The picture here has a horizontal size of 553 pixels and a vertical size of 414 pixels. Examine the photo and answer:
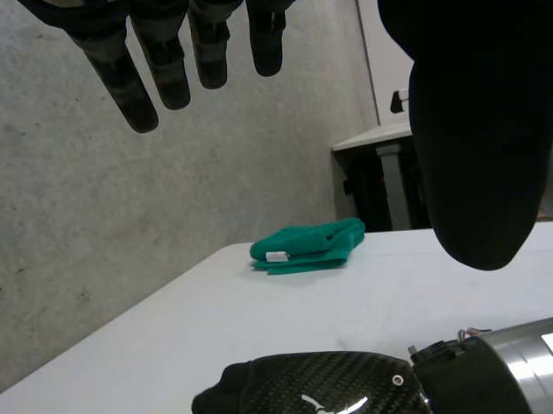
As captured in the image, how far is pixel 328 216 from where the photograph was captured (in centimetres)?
171.6

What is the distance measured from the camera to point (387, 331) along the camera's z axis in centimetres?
43.9

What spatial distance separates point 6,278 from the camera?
0.56 metres

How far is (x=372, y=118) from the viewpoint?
103.43 inches

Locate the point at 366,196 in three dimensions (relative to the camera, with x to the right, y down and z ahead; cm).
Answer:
(53.4, -6.2, 203.2)

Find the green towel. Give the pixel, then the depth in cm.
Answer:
(308, 245), 67.5 cm

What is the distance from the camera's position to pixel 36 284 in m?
0.60

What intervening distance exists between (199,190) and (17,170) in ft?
1.44

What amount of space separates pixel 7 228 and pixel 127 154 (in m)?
0.28

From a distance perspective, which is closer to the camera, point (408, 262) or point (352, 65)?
point (408, 262)

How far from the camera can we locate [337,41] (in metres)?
2.11

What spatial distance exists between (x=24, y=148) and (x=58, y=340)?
34.9 cm

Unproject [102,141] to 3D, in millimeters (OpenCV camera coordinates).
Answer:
(-371, -140, 732)

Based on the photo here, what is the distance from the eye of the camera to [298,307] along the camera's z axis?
1.813 ft

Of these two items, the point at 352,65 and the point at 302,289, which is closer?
the point at 302,289

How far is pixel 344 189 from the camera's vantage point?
77.30 inches

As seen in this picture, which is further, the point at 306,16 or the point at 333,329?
the point at 306,16

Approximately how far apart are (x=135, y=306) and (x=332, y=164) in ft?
4.36
